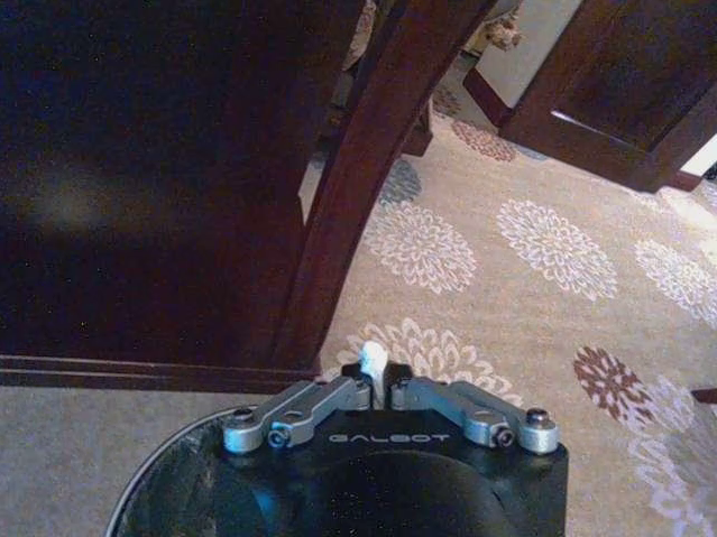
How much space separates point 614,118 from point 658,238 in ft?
1.76

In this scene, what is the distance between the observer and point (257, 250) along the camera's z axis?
80.2 centimetres

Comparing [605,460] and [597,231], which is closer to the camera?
[605,460]

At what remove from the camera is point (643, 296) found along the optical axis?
140.1 centimetres

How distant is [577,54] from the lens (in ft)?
5.51

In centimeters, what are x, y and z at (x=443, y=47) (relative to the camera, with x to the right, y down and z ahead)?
(7.6, -19.7, 39.1)

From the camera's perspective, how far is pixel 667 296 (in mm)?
1464

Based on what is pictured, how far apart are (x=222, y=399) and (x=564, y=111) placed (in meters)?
1.79

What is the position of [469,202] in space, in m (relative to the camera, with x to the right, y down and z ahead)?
(0.353, -0.210, 1.398)

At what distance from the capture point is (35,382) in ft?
1.93

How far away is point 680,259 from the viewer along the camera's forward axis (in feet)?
5.63

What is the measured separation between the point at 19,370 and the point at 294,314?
365mm

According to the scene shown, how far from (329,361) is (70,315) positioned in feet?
1.37

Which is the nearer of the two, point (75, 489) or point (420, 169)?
point (75, 489)

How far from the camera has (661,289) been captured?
1.48 metres

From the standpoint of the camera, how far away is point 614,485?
2.754ft

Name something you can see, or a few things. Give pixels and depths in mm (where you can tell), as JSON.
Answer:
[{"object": "small white scrap", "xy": [371, 358]}, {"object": "table leg", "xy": [348, 201], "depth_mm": 518}]
